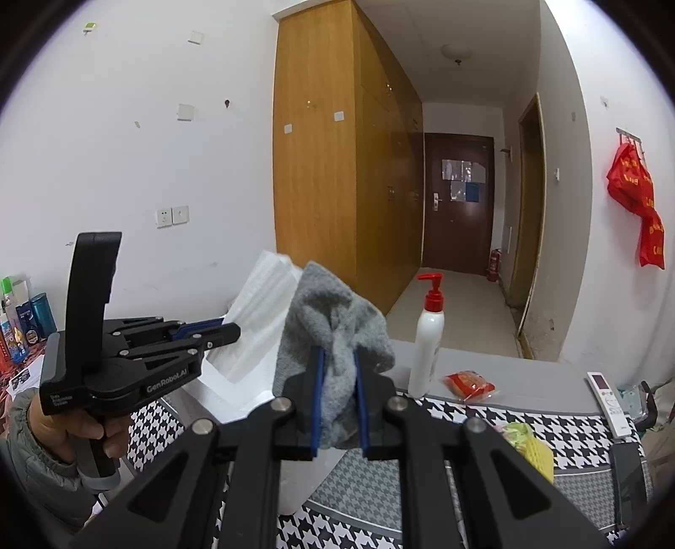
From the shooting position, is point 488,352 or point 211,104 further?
point 488,352

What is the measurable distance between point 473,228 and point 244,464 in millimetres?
3909

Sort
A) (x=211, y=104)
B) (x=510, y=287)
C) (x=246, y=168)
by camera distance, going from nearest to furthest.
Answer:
(x=211, y=104) → (x=246, y=168) → (x=510, y=287)

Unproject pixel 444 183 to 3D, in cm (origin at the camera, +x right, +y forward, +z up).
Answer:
(154.1, 328.6, 149.3)

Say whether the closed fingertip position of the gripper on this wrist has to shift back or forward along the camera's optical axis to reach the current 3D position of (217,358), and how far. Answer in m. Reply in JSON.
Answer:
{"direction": "forward", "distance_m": 0.086}

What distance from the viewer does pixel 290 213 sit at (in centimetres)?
160.5

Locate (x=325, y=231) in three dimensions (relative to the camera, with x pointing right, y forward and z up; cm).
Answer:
(-7.4, 153.4, 33.5)

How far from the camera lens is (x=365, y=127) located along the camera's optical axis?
52.89 inches

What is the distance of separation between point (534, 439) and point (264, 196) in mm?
1696

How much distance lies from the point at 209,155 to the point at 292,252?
0.83 metres

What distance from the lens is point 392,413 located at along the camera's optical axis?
0.07 metres

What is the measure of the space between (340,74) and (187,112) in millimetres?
886

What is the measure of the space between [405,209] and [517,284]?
144.6 cm

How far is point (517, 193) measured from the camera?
225.2 cm

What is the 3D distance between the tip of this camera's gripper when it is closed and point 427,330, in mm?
248

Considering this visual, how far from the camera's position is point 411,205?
277.1cm

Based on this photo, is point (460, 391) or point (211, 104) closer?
point (460, 391)

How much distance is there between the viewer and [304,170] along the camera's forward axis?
1.46 metres

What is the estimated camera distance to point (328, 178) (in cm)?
141.0

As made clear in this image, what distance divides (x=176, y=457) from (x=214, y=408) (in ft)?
0.42

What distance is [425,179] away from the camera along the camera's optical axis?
3.39 metres

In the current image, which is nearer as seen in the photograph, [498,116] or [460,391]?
[460,391]

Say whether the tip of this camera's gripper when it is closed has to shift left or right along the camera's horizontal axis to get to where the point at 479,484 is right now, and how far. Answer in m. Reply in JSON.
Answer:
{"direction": "right", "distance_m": 0.035}

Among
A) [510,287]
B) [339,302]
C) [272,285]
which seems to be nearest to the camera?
[339,302]

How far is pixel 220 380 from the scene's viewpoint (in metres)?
0.29

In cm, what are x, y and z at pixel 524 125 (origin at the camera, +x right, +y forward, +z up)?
(183.9, 165.8, 159.4)

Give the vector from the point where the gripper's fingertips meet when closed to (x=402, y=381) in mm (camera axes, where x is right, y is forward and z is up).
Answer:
(113, 293, -129)
